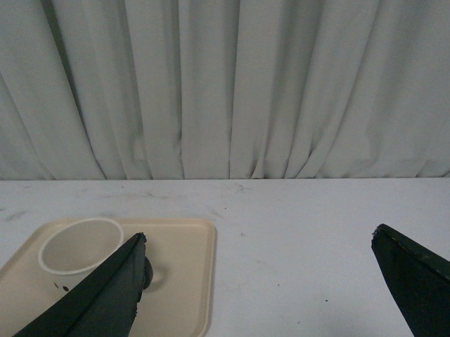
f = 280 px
* **offset from gripper axis to the mug at pixel 74,248 (m; count left and up as positive):** 0.216, -0.212
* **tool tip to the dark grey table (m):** Not visible.
